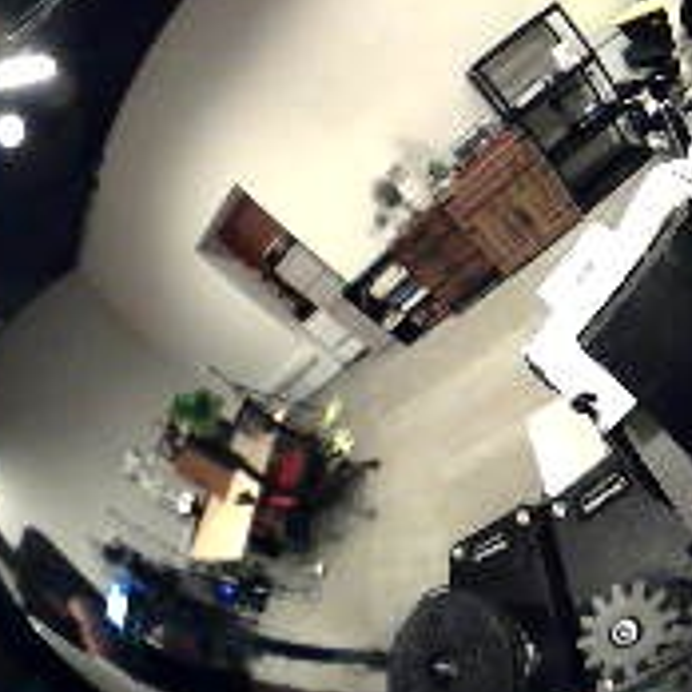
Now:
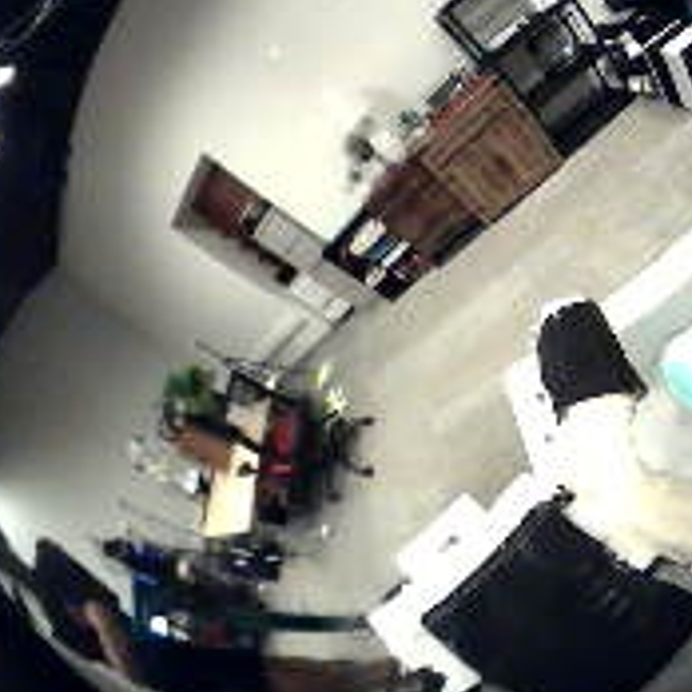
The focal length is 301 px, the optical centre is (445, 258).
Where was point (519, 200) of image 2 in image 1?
[539, 253]
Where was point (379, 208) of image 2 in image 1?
[403, 252]
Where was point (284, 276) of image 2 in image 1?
[302, 312]
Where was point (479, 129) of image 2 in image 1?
[503, 182]
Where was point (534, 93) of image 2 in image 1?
[557, 149]
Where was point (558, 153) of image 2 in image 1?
[578, 208]
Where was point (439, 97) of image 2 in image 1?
[466, 150]
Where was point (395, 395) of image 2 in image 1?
[404, 440]
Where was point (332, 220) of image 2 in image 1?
[355, 262]
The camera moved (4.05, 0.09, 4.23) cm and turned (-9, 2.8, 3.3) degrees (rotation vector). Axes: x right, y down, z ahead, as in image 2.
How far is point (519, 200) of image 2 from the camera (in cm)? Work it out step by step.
In image 1: (539, 253)
Lens distortion: small
Without the rotation = (539, 253) rotated by (9, -2.8, -3.3) degrees = (523, 201)
Disparity in x = 523 - 519 = 4 px, too small to triangulate
Estimated depth ≈ 241.5 cm
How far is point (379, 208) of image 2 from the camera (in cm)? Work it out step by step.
In image 1: (403, 252)
Lens distortion: small
Without the rotation = (403, 252) rotated by (9, -2.8, -3.3) degrees = (385, 207)
Disparity in x = 385 - 379 = 6 px, too small to triangulate
Estimated depth ≈ 234.3 cm
